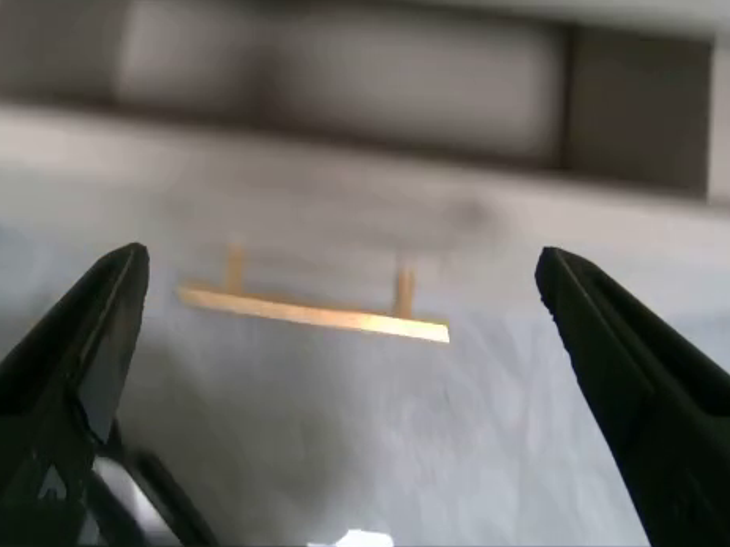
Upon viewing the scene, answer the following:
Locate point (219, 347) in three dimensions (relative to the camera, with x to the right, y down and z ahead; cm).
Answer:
(-19.8, 10.0, 68.2)

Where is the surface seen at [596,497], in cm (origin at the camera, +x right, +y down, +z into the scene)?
(29.6, 28.9, 69.9)

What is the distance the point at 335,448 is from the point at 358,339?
14.7 cm

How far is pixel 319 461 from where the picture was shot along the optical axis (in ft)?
2.23

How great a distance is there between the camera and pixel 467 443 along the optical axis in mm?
699

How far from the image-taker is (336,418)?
0.69 metres

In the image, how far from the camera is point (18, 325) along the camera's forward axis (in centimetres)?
65.7

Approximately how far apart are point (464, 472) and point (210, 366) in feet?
1.19

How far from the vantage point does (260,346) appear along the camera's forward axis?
68.9 cm

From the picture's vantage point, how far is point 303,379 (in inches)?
27.22

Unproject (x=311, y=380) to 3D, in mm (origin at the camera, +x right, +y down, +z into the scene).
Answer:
(-74, 144, 692)

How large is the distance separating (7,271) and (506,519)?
748 millimetres

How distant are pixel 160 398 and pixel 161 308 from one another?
0.12 meters

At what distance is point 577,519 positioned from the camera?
27.31 inches

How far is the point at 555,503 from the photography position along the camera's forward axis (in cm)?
69.3

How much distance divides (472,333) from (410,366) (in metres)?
0.09

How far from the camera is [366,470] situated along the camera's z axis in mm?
678

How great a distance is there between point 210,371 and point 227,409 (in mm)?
56
